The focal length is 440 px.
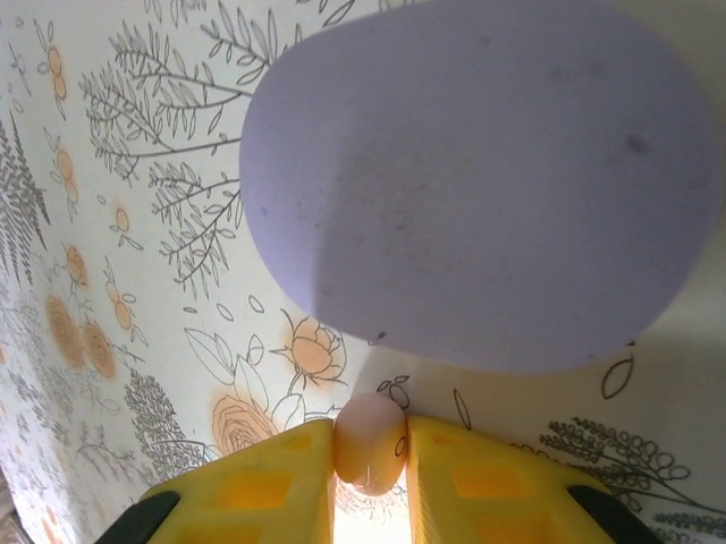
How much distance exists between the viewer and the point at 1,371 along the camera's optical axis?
0.350m

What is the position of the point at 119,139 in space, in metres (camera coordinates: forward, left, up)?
(0.137, 0.077, 0.041)

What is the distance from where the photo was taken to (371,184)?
62 mm

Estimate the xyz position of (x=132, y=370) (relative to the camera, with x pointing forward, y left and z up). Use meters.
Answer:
(0.182, 0.097, -0.041)

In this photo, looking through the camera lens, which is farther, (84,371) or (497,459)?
(84,371)

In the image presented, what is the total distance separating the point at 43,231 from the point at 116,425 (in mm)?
98

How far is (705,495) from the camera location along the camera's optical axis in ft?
0.206

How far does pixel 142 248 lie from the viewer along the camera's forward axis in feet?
0.483

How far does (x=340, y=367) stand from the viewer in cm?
10.3

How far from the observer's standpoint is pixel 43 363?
265 millimetres

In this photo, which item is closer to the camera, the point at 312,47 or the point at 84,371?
the point at 312,47

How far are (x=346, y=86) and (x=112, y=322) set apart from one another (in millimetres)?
162

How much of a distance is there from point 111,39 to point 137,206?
4.8cm

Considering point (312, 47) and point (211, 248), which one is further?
point (211, 248)

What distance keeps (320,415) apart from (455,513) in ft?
0.193

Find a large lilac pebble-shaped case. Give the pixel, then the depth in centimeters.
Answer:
(488, 183), 5.8 centimeters

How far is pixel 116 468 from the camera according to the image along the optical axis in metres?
0.233

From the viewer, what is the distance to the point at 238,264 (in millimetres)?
116
